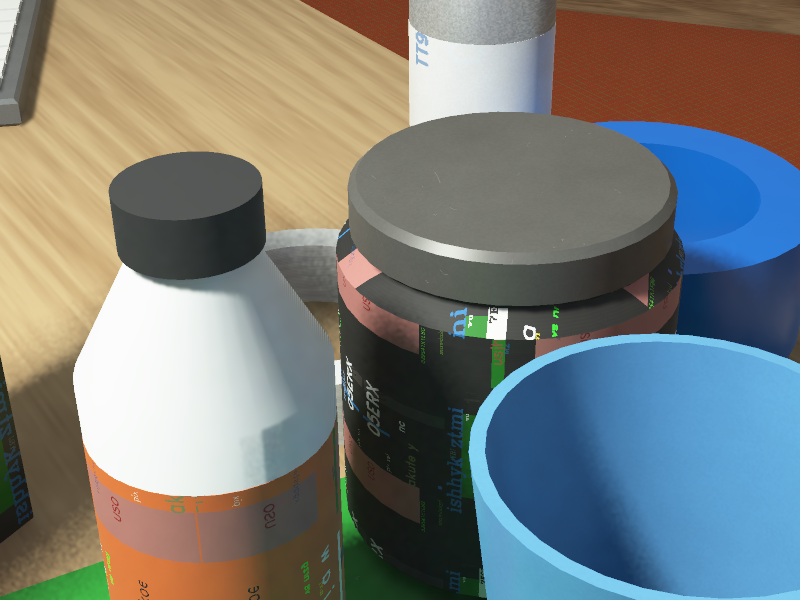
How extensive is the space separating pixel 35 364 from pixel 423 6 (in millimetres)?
187

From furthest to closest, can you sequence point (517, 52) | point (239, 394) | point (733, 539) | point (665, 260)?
1. point (517, 52)
2. point (665, 260)
3. point (733, 539)
4. point (239, 394)

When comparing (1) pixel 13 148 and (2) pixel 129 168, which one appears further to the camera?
(1) pixel 13 148

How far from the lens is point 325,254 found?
47.8 centimetres

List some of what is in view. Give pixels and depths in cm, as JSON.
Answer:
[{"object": "jar", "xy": [480, 299], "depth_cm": 30.3}]

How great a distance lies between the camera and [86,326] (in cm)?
47.7

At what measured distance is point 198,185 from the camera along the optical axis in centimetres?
25.8

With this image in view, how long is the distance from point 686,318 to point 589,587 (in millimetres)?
212

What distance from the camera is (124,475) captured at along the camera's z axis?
26.7cm

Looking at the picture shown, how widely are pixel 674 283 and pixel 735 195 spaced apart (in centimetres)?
16.2

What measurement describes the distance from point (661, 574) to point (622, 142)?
11.5 centimetres

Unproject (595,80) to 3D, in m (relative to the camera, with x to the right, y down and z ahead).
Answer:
(0.387, -0.434, 2.599)

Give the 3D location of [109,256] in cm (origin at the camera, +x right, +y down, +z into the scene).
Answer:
(-11.5, -1.7, 52.0)

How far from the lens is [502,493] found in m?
0.262

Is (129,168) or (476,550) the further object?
(476,550)

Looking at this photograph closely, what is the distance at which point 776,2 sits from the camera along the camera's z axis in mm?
2780

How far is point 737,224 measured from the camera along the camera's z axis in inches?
18.66

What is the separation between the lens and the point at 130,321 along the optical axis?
0.852 feet
